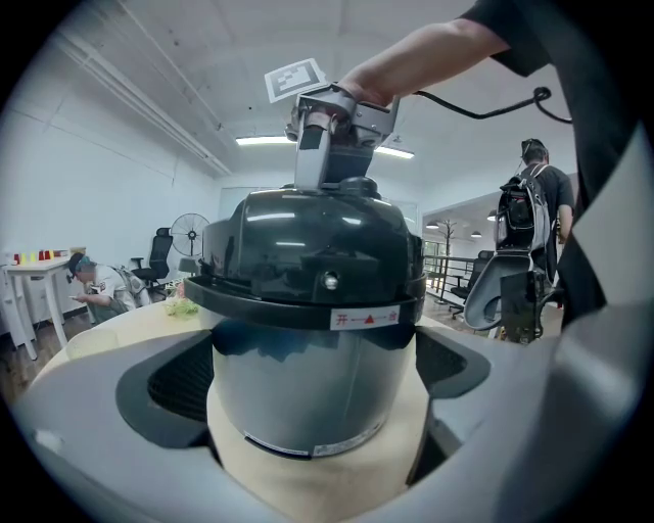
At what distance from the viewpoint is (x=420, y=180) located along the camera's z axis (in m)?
3.876

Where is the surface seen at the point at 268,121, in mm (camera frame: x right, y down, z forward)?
(-1183, -2987, 2537)

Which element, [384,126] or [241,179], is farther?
[241,179]

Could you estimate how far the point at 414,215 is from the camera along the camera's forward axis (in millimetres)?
4021

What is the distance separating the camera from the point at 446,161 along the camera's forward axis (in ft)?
9.925

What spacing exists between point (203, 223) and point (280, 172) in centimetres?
227.2

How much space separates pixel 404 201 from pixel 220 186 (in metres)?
5.153

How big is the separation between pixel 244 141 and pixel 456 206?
488.7 cm

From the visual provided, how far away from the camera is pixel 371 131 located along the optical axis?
14.4 centimetres

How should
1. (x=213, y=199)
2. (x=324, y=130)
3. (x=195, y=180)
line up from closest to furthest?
(x=324, y=130)
(x=195, y=180)
(x=213, y=199)

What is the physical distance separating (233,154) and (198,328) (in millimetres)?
4897

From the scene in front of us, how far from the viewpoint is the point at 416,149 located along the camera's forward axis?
123.37 inches

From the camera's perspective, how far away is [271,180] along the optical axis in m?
3.645

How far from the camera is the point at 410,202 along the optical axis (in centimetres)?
396.5

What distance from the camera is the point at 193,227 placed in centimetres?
239.6

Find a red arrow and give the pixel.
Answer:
(368, 320)

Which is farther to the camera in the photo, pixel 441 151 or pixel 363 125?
pixel 441 151

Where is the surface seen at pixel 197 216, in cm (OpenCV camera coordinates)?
(-240.7, -83.5, 241.5)
